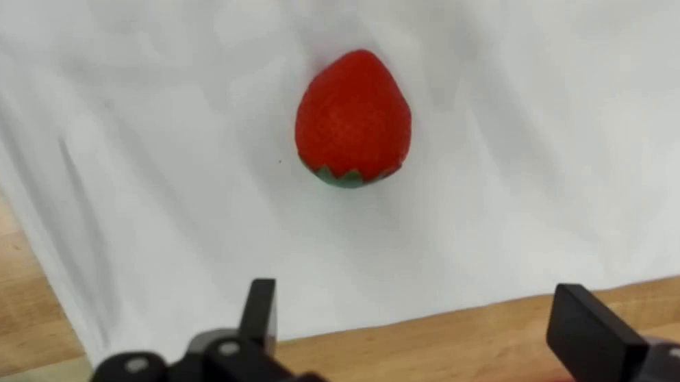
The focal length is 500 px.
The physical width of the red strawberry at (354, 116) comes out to 4.5 centimetres.
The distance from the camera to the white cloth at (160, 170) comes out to 22.3 centimetres.
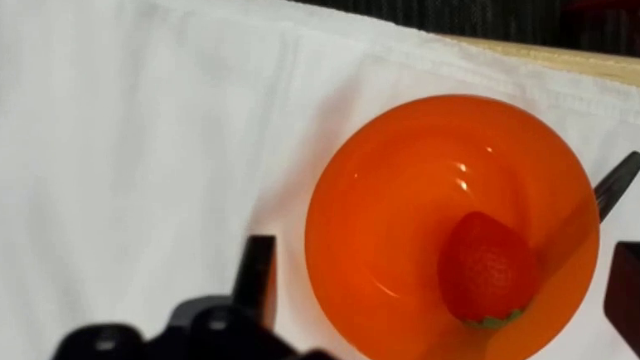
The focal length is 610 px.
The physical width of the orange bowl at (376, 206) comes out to 12.1 centimetres.
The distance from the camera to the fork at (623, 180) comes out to 28.8 centimetres.
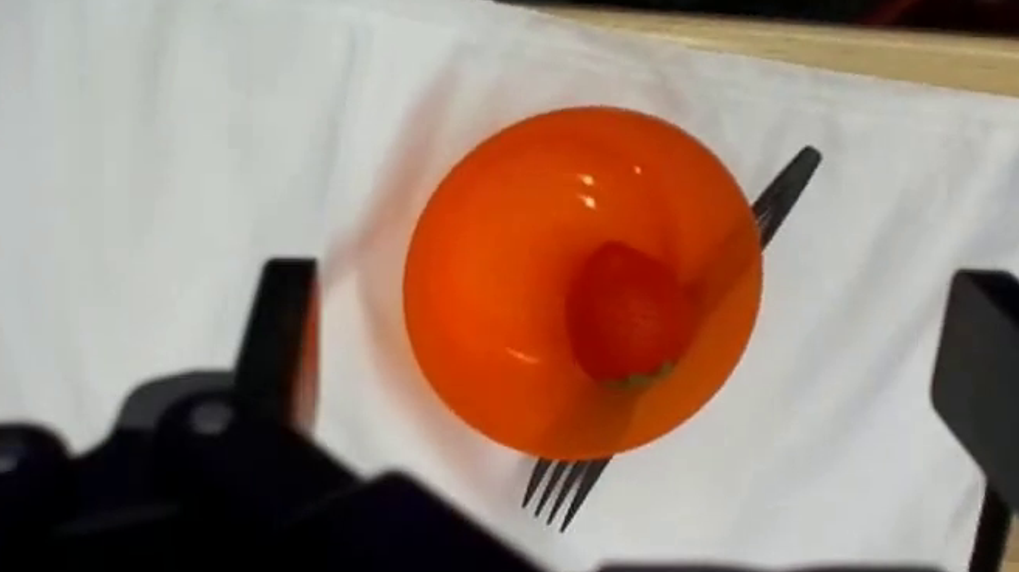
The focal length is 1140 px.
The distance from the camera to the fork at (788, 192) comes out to 41.7 centimetres.
